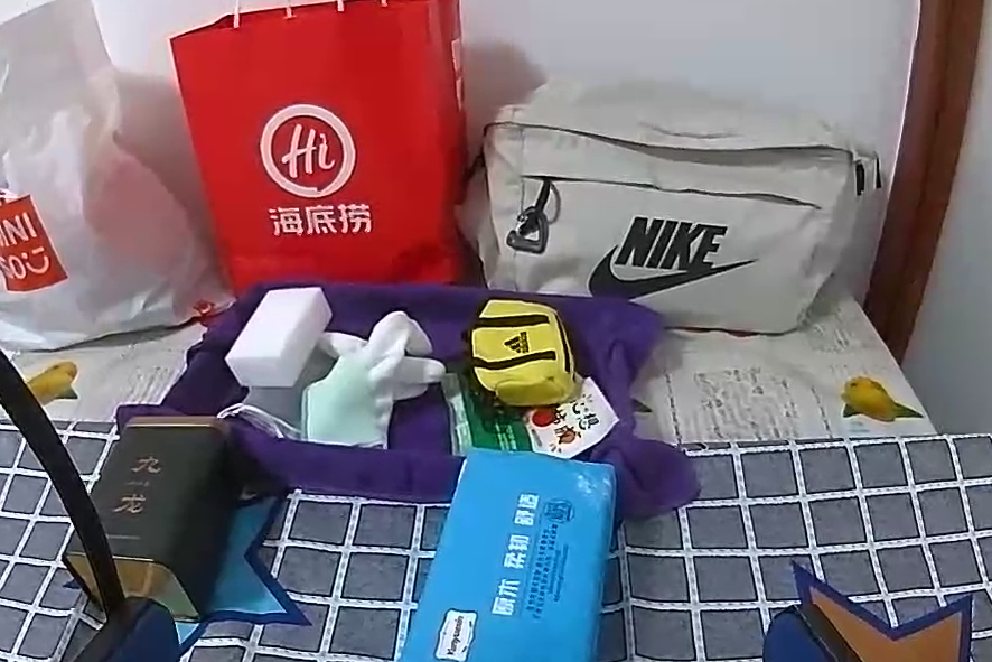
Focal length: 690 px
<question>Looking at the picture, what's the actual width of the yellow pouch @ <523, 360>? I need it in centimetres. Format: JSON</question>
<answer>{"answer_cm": 7.3}</answer>
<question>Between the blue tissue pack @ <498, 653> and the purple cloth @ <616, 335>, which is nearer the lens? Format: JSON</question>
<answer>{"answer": "blue tissue pack"}</answer>
